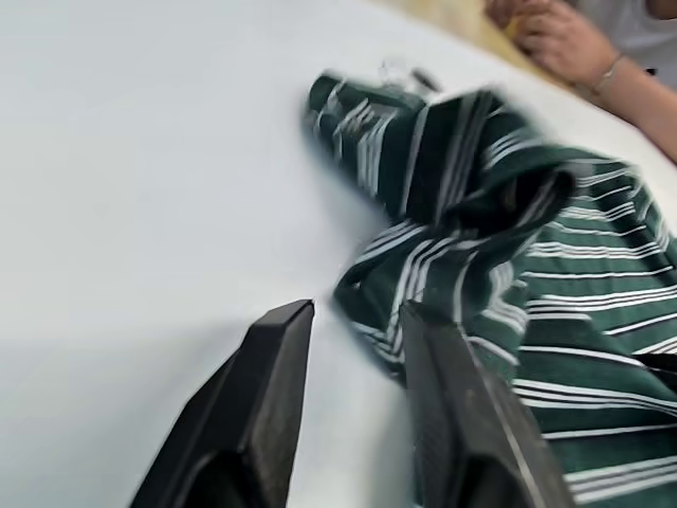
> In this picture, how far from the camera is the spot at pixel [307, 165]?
15.3 cm.
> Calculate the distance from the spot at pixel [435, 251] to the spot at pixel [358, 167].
6.0 cm.
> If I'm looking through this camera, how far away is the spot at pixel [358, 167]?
15.8 cm.
